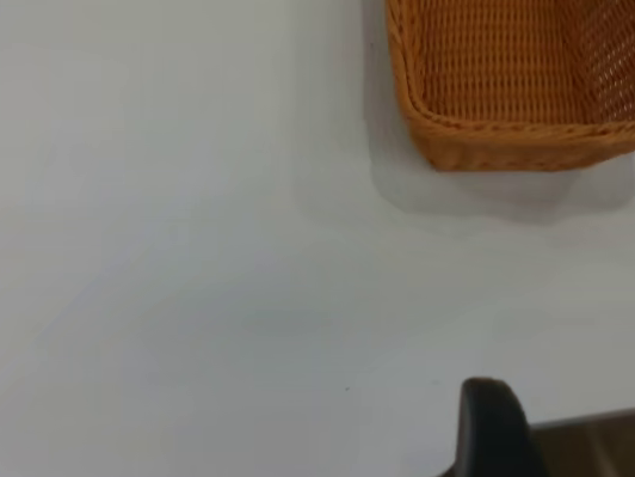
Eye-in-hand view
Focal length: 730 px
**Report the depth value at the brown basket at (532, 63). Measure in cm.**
about 59.2 cm

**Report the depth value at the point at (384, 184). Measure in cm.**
about 54.7 cm

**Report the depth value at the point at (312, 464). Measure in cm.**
about 44.8 cm

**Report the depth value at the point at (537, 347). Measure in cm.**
about 49.1 cm

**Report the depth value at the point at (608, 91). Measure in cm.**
about 55.6 cm

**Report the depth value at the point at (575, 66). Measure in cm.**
about 59.2 cm

